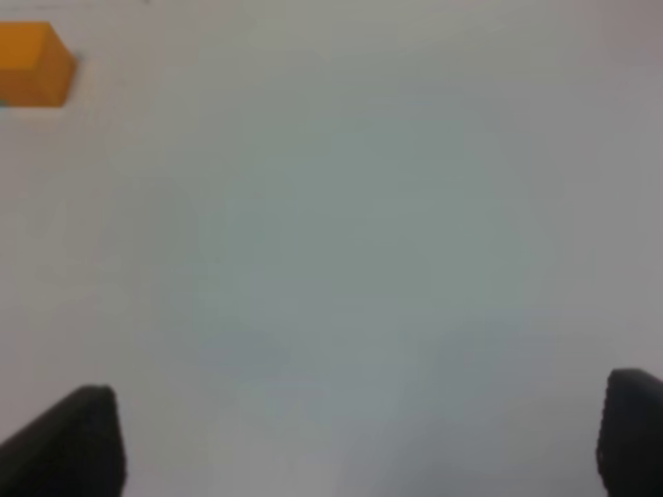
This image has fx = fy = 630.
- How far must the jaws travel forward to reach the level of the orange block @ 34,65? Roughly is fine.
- Estimated 31 centimetres.
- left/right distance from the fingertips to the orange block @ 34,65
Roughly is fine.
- Best guess: 18 centimetres to the left.
